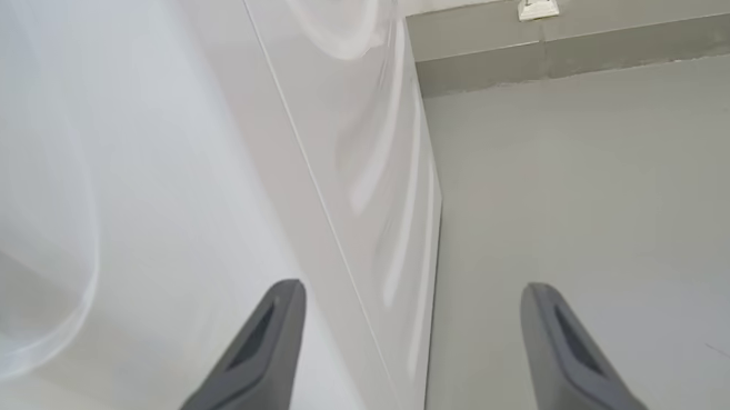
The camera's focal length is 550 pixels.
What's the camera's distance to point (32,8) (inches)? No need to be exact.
8 inches.
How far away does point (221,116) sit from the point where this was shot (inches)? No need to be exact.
Approximately 8 inches.
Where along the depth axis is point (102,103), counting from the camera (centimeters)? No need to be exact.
Point (102,103) sits about 22 centimeters away.
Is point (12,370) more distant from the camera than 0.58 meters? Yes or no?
no
